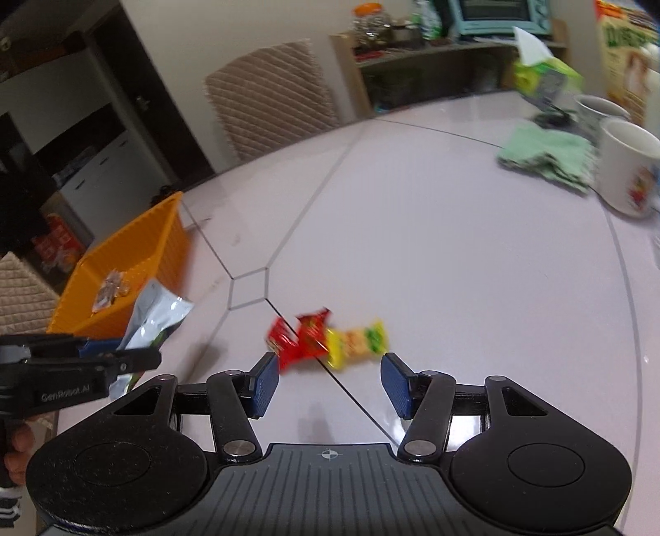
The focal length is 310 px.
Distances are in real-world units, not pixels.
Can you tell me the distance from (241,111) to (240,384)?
118.4 centimetres

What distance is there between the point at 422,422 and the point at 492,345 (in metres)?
0.166

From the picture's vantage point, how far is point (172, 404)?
0.071m

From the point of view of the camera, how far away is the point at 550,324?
0.192m

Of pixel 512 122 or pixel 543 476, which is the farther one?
pixel 512 122

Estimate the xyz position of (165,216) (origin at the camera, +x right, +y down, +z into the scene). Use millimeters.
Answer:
(-257, -107, 424)

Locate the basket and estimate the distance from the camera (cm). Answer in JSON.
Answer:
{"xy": [136, 256], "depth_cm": 45.2}

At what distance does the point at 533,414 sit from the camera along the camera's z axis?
0.066 metres

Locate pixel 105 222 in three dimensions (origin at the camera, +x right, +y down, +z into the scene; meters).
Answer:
(-1.808, -0.506, 1.961)

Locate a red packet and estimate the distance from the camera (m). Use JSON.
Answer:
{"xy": [303, 336], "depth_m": 0.239}

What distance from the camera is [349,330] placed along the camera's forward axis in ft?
0.829

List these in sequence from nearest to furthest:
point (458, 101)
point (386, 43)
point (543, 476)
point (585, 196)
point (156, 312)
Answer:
point (543, 476), point (156, 312), point (585, 196), point (458, 101), point (386, 43)

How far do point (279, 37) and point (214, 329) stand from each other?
126.9 cm

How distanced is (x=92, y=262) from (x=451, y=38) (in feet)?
4.133

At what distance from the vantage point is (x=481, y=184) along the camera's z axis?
0.318 meters

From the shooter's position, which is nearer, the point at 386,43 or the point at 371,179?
the point at 371,179

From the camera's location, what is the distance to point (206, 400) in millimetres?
83

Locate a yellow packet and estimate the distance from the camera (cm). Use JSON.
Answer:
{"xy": [359, 342], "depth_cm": 22.6}

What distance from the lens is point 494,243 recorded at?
0.258 m

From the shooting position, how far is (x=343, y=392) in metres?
0.219
